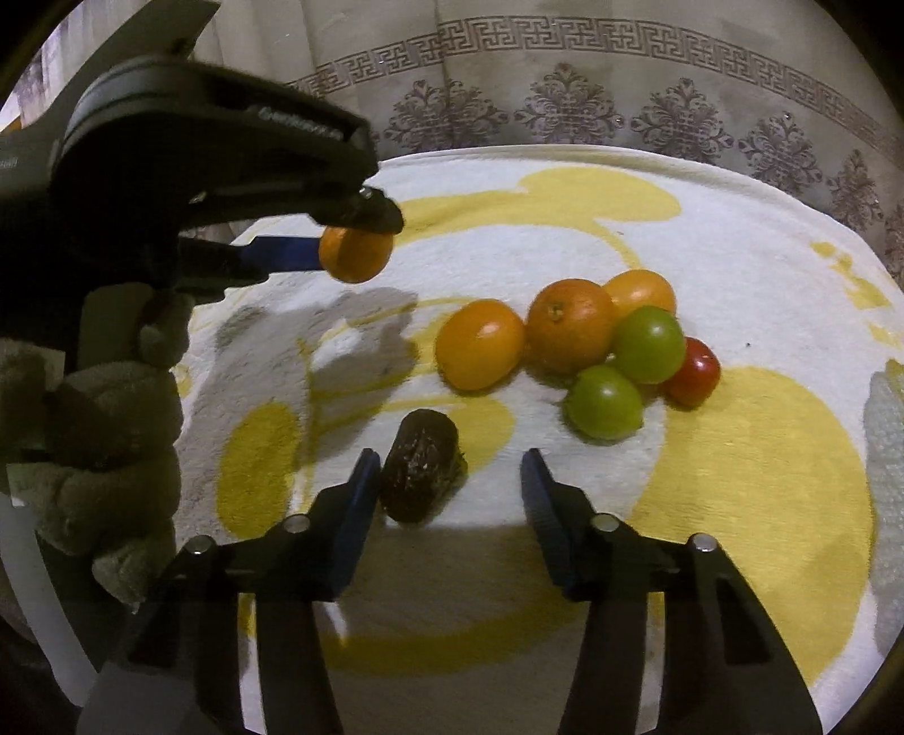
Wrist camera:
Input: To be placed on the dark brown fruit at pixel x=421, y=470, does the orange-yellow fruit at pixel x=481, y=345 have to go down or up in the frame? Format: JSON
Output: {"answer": "down"}
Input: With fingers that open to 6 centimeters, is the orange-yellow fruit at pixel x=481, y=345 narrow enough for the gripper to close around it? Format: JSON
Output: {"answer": true}
